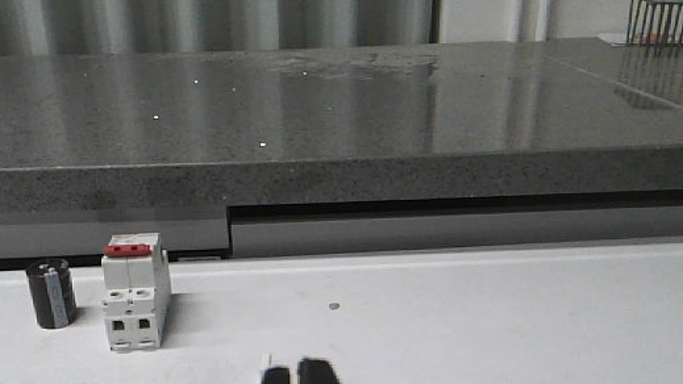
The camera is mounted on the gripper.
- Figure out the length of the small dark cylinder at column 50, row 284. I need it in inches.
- 2.0 in
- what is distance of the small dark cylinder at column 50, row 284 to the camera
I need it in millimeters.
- 475 mm
